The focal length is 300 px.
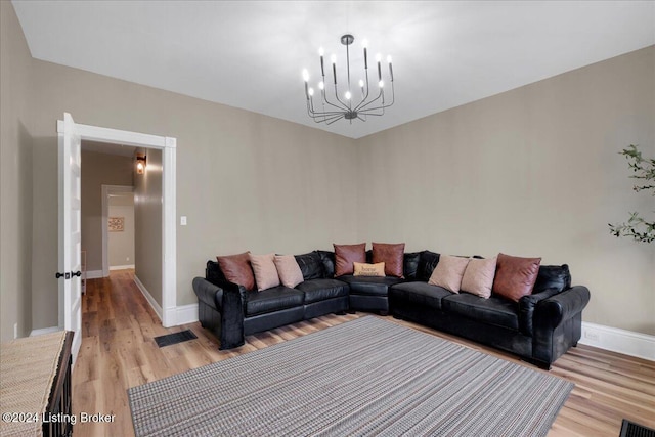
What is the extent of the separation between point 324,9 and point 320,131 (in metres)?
3.08

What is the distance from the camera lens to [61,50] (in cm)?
287

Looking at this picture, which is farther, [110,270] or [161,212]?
[110,270]

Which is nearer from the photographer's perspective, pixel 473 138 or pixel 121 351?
pixel 121 351

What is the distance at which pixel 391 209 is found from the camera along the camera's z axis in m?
5.26

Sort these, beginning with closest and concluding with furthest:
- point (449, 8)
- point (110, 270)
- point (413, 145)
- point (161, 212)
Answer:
1. point (449, 8)
2. point (161, 212)
3. point (413, 145)
4. point (110, 270)

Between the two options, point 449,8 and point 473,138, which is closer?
point 449,8

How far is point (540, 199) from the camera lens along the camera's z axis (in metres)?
3.52

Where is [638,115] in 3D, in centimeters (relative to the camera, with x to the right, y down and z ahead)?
(307, -102, 292)

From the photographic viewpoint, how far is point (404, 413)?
80.1 inches

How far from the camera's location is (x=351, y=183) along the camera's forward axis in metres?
5.91

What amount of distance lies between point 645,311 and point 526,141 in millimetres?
2109

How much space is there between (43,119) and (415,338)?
4.55 m

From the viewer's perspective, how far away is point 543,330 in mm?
2664

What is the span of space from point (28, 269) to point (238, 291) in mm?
1965

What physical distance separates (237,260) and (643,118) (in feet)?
15.1

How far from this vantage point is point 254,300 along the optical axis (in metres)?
3.31

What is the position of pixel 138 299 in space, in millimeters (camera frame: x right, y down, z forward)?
(-3250, 1392, 5078)

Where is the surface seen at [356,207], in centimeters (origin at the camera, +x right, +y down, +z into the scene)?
(59, -23, 594)

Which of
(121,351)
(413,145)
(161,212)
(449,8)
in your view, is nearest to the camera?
(449,8)

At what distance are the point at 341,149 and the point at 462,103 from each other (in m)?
2.28

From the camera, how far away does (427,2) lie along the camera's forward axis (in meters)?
2.27

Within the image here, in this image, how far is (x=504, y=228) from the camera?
151 inches
